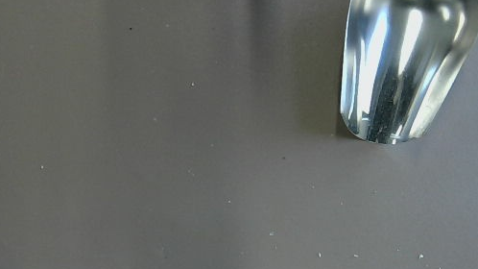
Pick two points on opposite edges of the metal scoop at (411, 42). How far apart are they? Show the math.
Physical size ≈ 9.2 cm
Endpoints: (344, 33), (469, 51)
Size in the image = √((469 - 344)² + (51 - 33)²) = 126 px
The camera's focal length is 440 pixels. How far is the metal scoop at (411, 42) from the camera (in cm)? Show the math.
Depth = focal length × physical size / size in the image = 440 × 9.2 / 126 = 32.1 cm
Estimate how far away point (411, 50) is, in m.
0.332
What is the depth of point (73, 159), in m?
0.368
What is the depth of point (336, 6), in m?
0.358
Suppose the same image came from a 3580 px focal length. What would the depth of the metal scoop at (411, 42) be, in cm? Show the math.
Depth = focal length × physical size / size in the image = 3580 × 9.2 / 126 = 261.4 cm
